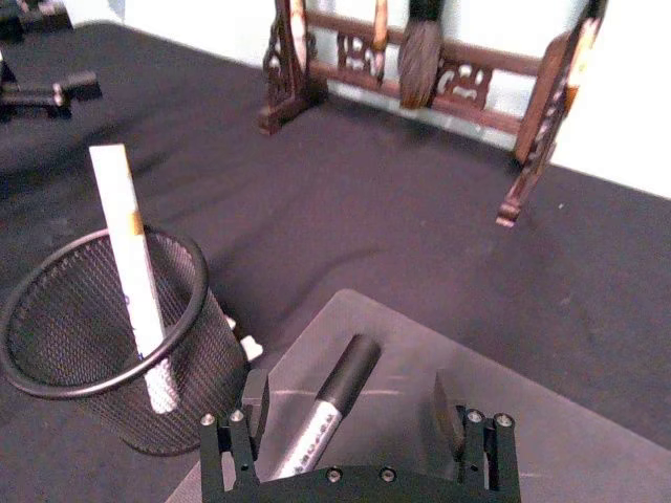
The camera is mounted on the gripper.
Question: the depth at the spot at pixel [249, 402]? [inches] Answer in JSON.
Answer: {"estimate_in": 5.7}

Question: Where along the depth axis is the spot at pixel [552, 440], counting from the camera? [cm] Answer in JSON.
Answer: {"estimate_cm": 21.5}

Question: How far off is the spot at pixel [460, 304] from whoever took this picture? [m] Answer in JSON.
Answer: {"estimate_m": 0.276}

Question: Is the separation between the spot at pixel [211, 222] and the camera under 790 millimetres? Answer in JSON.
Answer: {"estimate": true}

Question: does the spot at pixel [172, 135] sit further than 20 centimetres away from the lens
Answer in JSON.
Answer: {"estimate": true}

